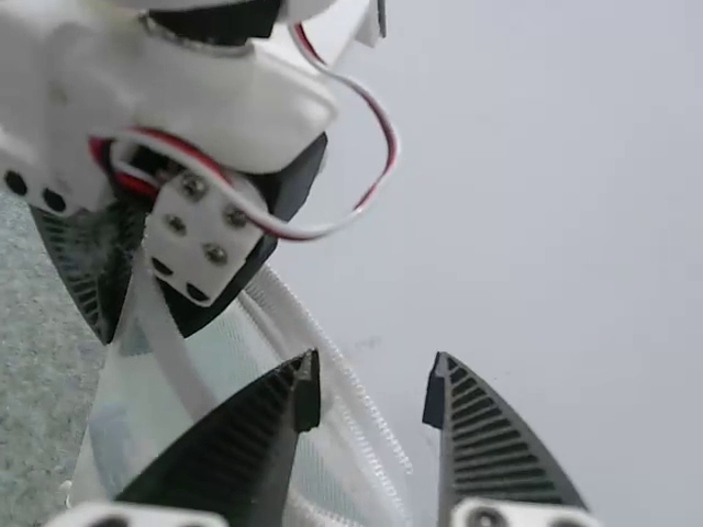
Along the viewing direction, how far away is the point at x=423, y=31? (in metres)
Around 0.499 m.

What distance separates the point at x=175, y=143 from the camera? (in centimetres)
It's about 9.0 cm away.

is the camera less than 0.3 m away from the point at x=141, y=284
yes

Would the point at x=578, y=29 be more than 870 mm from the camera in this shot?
no

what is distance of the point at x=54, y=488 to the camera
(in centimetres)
28.1 cm, roughly.

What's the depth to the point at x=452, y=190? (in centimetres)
It's about 45.8 cm away.

